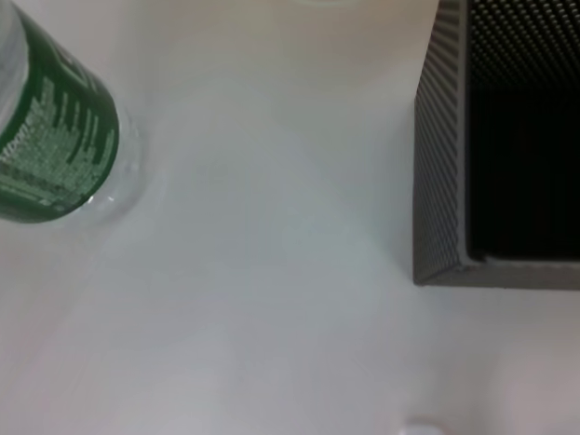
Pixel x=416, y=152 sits 0.197 m from the camera.
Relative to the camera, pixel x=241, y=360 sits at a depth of 0.202 m.
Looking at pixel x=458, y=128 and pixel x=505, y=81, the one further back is pixel x=505, y=81.
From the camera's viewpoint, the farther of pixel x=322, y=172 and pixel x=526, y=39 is pixel x=322, y=172.
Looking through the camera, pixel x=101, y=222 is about 0.218 m away.
